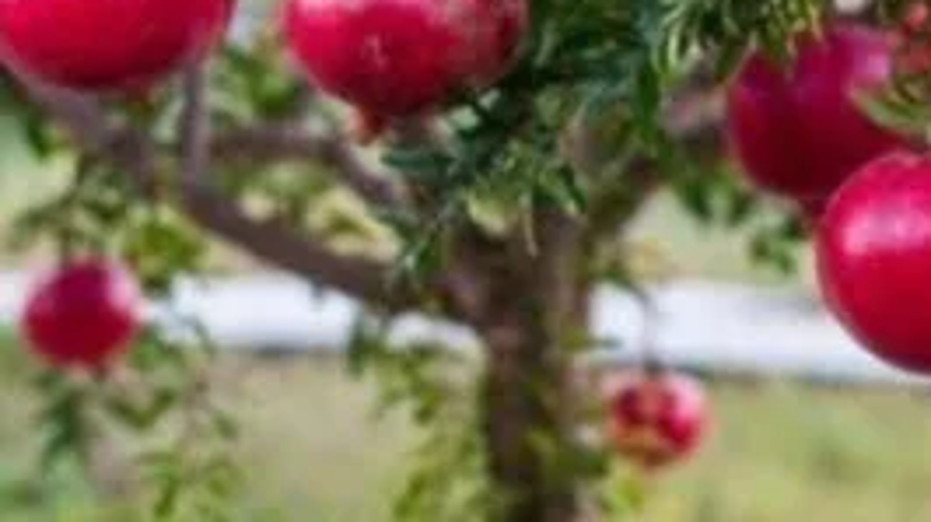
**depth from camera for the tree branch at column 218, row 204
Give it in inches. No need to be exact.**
That's 105 inches.

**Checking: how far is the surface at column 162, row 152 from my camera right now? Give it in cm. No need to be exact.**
265 centimetres.

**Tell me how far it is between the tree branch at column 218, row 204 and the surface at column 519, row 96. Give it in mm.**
Roughly 891 millimetres in a straight line.

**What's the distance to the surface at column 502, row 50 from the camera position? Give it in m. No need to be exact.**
Maybe 1.75 metres.

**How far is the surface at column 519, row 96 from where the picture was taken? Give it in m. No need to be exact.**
The surface at column 519, row 96 sits about 1.80 metres away.

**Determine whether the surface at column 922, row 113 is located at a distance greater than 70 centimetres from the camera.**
Yes.

